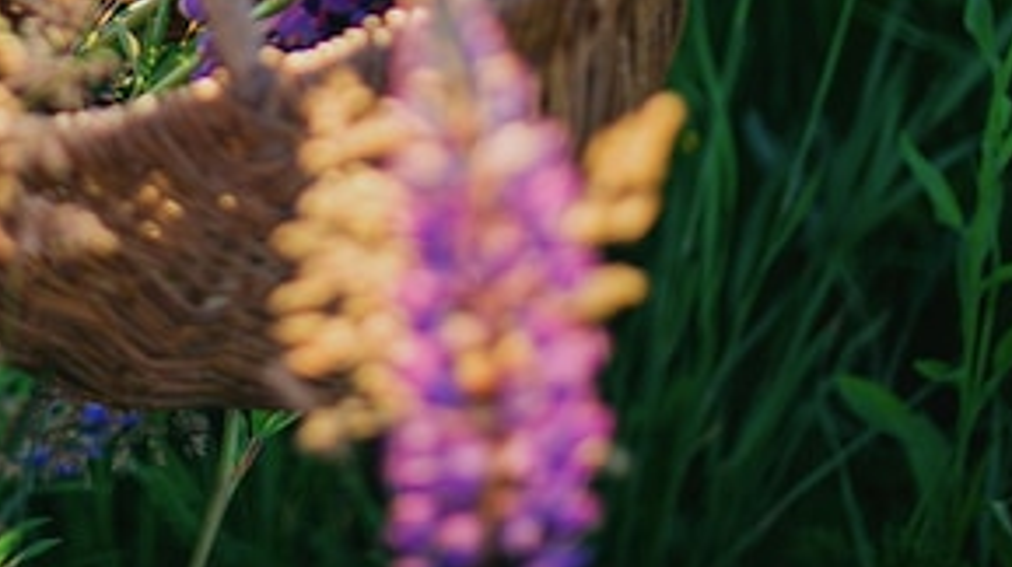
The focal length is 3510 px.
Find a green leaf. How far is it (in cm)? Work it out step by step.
Location: (898, 428)
Edges: (849, 376), (940, 484)
Size in the image = √((940 − 849)² + (484 − 376)²) = 141 px
Physical size ≈ 6.6 cm
Distance from the camera = focal length × physical size ÷ size in the image = 3510 × 6.6 ÷ 141 = 164.3 cm
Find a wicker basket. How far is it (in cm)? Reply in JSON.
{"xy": [201, 131], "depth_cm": 124.9}
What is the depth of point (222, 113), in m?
1.24
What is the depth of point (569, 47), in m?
1.30
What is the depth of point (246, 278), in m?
1.28
